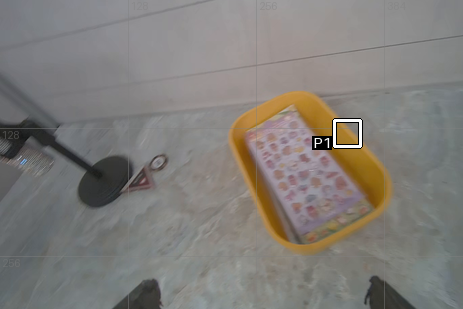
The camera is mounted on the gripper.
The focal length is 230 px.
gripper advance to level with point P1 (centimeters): 25
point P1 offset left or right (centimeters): right by 12
